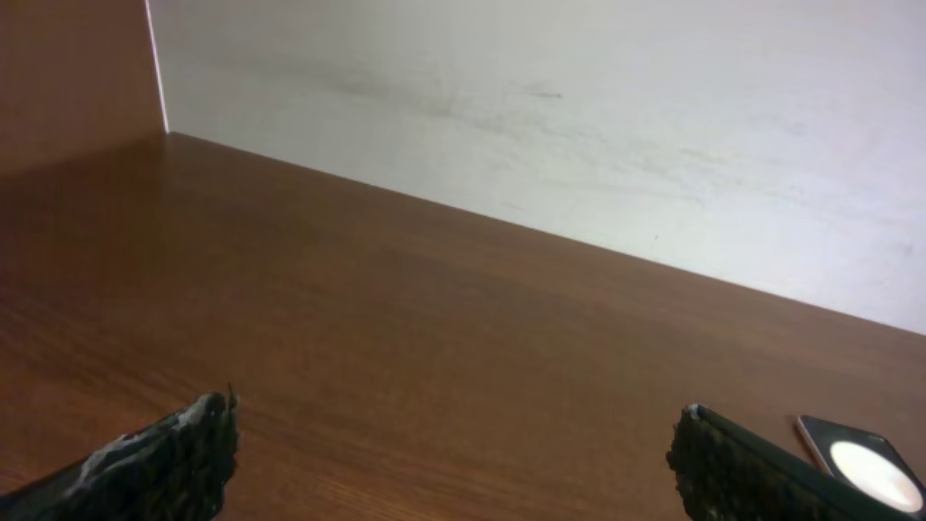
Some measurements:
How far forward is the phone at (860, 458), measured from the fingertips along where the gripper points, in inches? 7.3
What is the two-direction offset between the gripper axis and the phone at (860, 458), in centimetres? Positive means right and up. [+30.6, -22.1]
